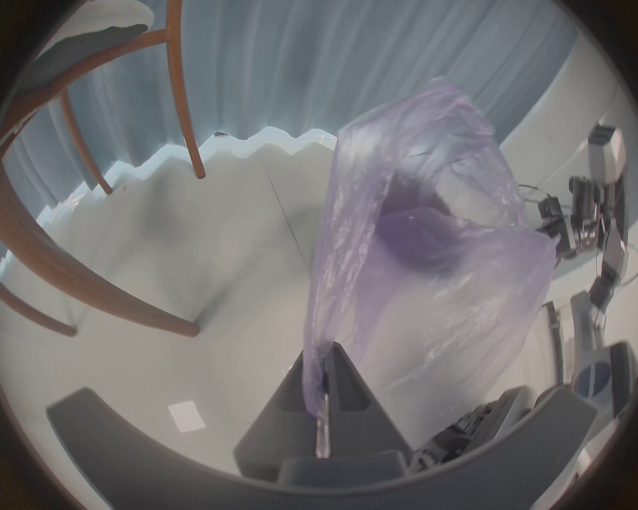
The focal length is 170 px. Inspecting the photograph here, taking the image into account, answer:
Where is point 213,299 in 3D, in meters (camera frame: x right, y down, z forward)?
(-0.214, 0.088, 0.312)

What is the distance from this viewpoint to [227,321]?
0.303 m

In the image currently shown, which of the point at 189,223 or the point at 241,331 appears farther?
the point at 189,223

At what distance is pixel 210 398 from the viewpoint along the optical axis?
229 mm

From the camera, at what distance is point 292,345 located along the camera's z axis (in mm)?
318

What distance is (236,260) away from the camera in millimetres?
360

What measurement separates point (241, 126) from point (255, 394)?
0.720m

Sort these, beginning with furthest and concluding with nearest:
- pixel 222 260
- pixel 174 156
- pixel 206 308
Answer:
pixel 174 156
pixel 222 260
pixel 206 308

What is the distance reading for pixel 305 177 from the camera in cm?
53.4

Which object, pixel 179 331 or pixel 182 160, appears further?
pixel 182 160

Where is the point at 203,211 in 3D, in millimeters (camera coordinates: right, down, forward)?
(-297, -115, 387)

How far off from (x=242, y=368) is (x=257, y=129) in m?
0.714

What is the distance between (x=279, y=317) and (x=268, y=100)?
0.683 metres

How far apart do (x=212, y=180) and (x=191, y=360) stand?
46.5cm

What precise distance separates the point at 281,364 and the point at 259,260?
0.222 meters

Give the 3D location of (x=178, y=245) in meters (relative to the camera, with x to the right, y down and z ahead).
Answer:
(-0.326, -0.024, 0.333)

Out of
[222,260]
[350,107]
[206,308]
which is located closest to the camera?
[206,308]

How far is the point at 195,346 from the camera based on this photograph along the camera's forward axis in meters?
0.264

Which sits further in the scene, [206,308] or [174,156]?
[174,156]

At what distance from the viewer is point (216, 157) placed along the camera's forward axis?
1.578 ft

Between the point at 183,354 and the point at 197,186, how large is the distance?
431 millimetres

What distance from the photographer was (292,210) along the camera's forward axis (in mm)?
461

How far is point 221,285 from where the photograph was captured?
329 mm
